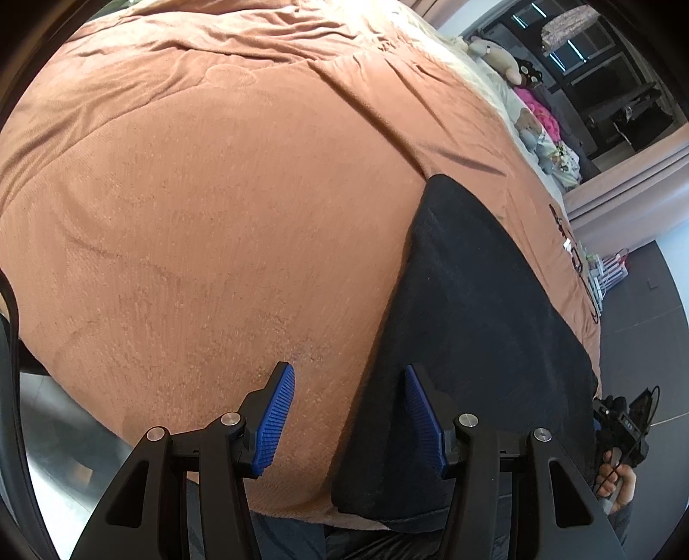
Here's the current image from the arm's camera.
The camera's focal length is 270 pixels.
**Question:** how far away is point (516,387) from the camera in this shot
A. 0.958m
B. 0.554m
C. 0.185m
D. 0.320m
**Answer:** C

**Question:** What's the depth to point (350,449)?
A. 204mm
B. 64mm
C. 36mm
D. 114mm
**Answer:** D

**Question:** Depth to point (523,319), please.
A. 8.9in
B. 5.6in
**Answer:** A

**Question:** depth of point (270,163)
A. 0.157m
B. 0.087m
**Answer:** A

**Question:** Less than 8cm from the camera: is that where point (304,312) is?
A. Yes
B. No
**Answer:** B

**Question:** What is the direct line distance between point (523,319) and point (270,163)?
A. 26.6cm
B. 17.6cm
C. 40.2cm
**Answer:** A

